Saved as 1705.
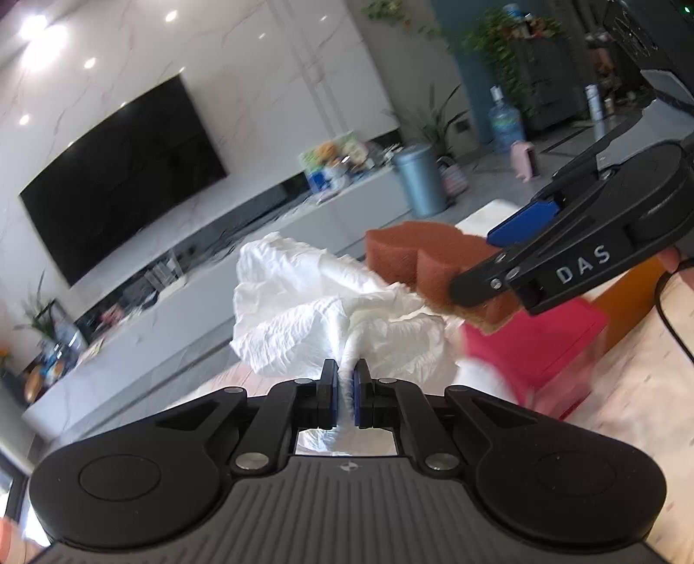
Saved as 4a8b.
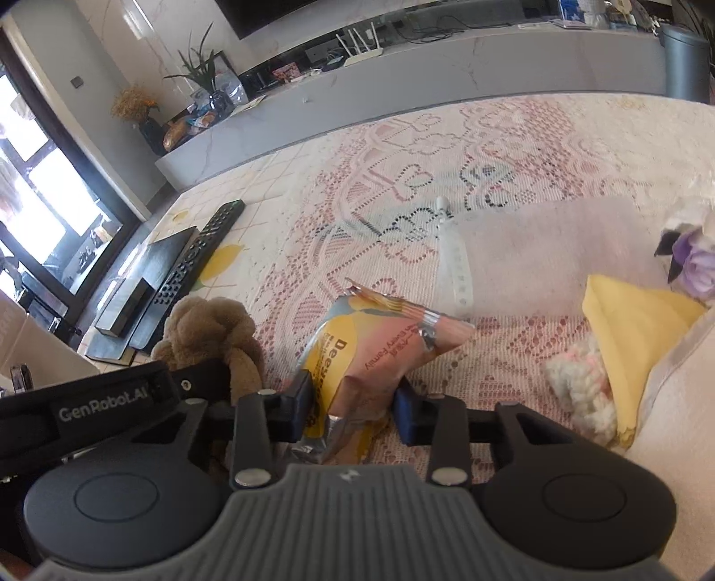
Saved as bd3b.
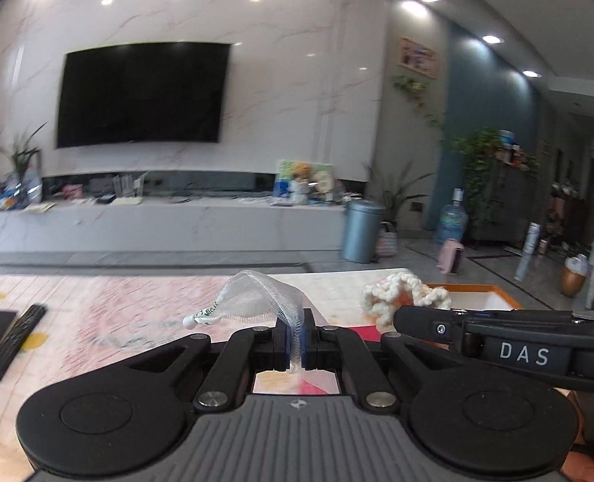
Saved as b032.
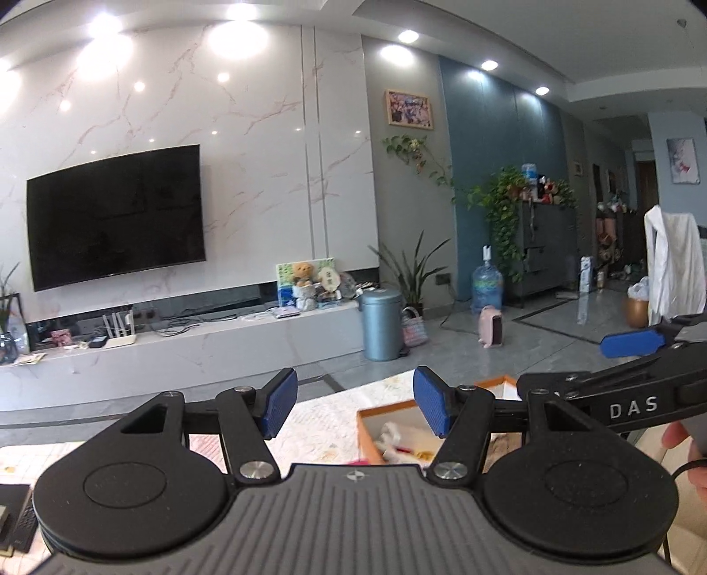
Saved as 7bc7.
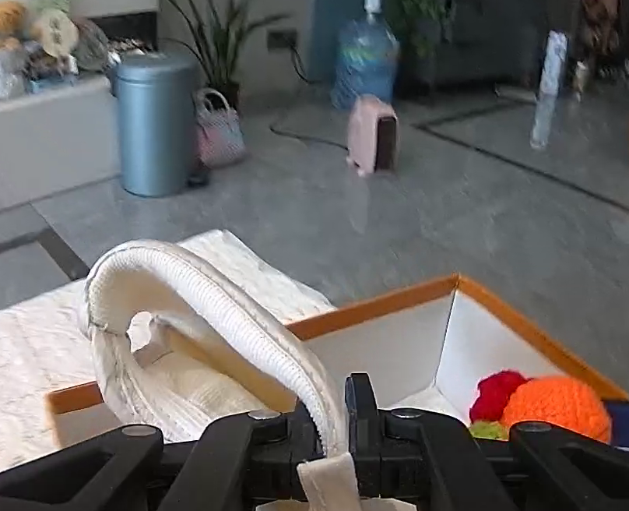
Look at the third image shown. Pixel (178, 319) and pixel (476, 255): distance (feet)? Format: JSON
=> {"estimate_ft": 8.7}
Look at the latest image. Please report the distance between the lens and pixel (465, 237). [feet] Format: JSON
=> {"estimate_ft": 5.1}
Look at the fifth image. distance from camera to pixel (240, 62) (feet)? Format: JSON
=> {"estimate_ft": 7.1}
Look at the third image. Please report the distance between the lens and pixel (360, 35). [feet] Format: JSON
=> {"estimate_ft": 5.6}
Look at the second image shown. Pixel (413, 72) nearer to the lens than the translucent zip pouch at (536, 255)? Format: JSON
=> {"estimate": false}
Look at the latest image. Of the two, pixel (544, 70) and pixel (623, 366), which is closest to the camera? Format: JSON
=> {"estimate": "pixel (623, 366)"}
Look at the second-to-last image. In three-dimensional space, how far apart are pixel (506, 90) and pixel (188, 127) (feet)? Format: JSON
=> {"estimate_ft": 9.4}
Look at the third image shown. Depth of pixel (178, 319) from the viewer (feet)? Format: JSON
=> {"estimate_ft": 1.5}
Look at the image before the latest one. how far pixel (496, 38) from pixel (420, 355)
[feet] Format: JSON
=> {"estimate_ft": 9.6}
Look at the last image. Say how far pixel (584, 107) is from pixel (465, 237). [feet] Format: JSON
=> {"estimate_ft": 6.6}
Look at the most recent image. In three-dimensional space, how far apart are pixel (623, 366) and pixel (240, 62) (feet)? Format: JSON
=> {"estimate_ft": 5.7}
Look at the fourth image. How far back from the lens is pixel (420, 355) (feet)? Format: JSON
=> {"estimate_ft": 6.2}
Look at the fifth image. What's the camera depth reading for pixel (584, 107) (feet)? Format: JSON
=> {"estimate_ft": 9.9}
